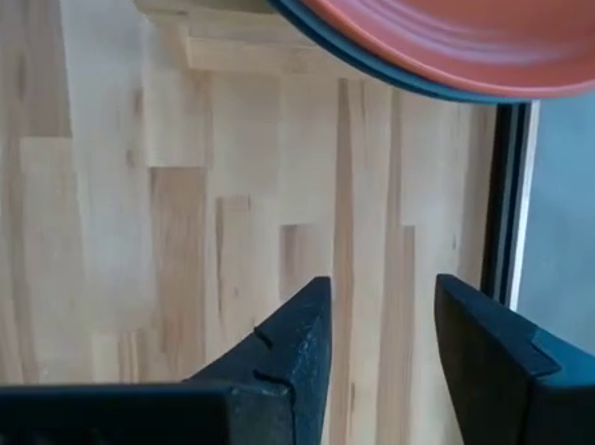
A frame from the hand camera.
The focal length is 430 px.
Question: Quick one: lateral offset from the jaws to the terracotta plate at pixel (528,39)?
Options: right by 4 cm | left by 4 cm
Answer: right by 4 cm

Question: The terracotta plate at pixel (528,39): how far above or below the gripper axis, as the wrist camera sees it?
Options: up by 6 cm | down by 6 cm
Answer: up by 6 cm

Question: How far forward along the gripper's axis does the terracotta plate at pixel (528,39) sit relative to the gripper's fingertips?
Options: 8 cm | 5 cm | 13 cm
Answer: 5 cm

